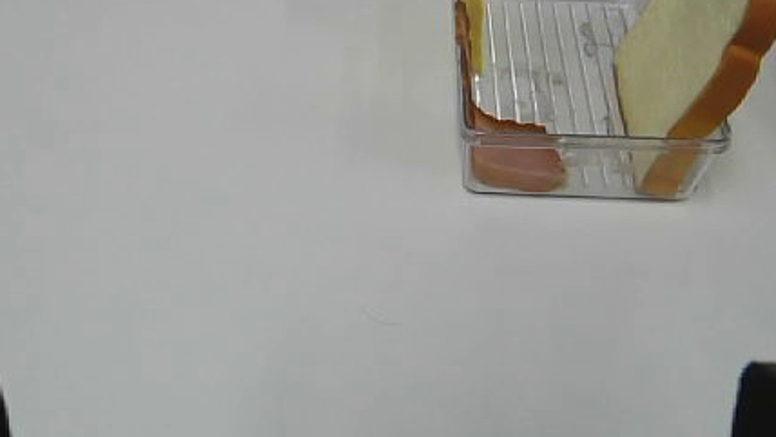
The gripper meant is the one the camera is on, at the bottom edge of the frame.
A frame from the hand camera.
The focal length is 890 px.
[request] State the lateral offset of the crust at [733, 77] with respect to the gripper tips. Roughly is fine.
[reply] 17 cm to the right
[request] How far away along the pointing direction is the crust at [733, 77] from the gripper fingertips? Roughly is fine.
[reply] 30 cm
